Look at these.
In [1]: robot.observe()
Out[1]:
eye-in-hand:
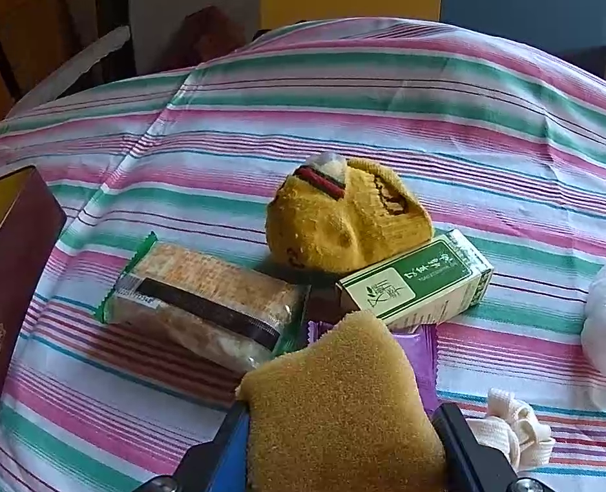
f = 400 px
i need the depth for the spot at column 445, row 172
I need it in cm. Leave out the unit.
26.8

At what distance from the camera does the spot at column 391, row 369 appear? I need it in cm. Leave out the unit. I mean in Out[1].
10.2

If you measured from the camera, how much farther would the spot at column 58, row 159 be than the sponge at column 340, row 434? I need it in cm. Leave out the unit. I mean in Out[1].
26.2

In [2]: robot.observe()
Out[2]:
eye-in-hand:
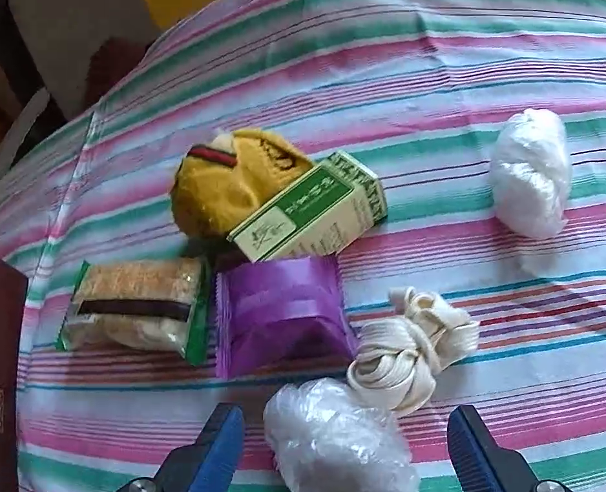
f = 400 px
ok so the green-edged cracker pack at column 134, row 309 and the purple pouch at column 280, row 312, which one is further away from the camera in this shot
green-edged cracker pack

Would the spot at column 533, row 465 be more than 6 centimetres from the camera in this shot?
Yes.

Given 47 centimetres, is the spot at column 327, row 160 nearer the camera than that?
Yes.

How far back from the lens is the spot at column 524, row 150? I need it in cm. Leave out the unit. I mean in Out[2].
15.5

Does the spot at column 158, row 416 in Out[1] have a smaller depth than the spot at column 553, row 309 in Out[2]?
No.

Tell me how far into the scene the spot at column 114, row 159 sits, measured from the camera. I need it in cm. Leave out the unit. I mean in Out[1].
33.3

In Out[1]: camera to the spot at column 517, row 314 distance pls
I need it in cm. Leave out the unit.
18.9

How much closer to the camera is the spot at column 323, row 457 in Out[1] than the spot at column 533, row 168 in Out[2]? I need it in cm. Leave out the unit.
6.0

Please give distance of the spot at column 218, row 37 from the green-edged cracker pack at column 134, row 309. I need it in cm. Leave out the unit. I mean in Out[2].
26.6

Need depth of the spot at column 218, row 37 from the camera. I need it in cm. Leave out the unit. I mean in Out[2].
33.0

